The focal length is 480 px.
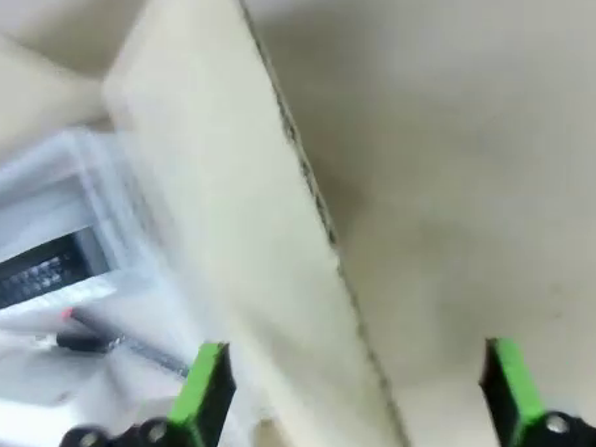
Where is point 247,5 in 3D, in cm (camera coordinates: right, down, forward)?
(-3.1, -12.6, 25.4)

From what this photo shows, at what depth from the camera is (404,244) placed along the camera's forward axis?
28.6 cm

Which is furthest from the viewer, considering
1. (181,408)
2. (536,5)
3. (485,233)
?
(485,233)

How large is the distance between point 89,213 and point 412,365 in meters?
0.25

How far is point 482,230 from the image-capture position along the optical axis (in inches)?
10.84

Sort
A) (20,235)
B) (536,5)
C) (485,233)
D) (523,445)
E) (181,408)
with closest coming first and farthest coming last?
(523,445) < (181,408) < (536,5) < (485,233) < (20,235)

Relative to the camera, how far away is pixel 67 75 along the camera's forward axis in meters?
0.29

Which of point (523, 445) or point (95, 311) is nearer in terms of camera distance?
point (523, 445)

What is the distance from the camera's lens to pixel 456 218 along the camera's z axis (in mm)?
276

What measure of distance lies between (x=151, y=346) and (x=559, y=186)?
0.31 m

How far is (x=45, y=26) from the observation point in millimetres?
277

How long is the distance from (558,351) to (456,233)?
0.12m

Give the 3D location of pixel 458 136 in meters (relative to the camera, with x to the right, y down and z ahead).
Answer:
(0.093, -0.050, 0.260)

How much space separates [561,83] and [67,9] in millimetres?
318

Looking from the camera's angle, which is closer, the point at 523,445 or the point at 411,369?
the point at 523,445

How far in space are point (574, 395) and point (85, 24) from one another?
1.440ft

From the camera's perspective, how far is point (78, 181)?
30.8cm

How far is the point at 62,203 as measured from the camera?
0.32 metres

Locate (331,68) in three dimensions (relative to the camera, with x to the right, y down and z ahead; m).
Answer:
(0.018, -0.088, 0.259)

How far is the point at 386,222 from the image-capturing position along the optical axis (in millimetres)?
283

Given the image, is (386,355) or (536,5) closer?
(536,5)

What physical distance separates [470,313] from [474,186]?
8.7 centimetres

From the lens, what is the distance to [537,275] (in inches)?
10.96
